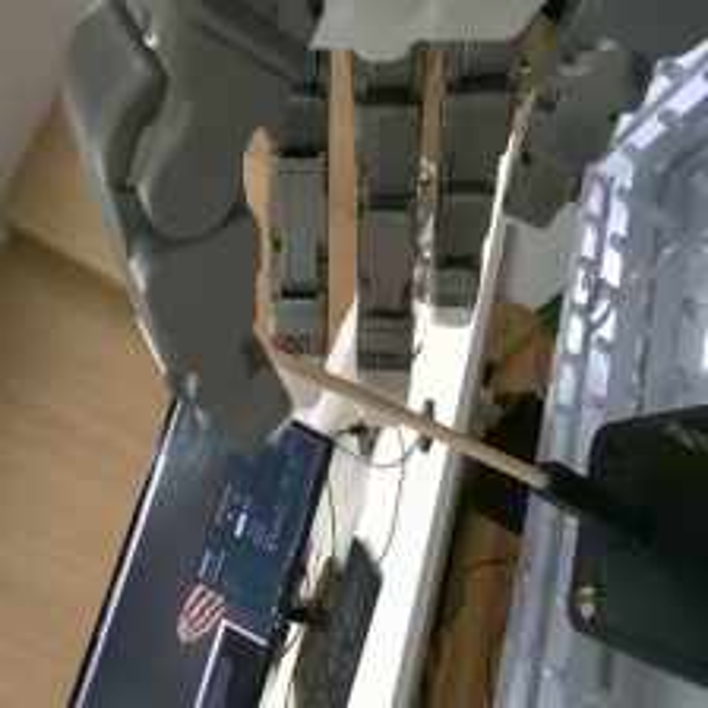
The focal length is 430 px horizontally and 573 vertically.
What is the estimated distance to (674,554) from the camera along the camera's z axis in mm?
151

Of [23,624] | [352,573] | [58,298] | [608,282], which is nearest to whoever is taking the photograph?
[608,282]

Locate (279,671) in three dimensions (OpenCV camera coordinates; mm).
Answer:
(-191, 586, 1047)

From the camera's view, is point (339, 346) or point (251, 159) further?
point (251, 159)

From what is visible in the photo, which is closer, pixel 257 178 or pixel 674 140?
pixel 674 140

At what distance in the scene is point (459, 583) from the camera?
1803mm

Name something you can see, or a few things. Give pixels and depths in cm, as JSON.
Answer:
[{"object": "black fixture", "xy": [636, 592], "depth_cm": 16.1}]

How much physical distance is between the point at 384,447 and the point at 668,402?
0.670m

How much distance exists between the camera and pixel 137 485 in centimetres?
245.3

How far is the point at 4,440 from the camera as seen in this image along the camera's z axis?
237.1 centimetres

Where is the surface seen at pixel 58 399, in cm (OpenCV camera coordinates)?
(-170.6, 20.4, 244.4)

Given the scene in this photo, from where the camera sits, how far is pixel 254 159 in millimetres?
2671

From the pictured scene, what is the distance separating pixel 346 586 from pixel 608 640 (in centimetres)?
60.9

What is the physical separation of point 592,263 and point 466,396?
31.7 cm

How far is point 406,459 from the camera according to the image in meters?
0.686

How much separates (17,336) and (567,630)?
3053mm

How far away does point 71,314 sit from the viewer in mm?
2511

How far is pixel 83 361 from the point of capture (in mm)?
2491
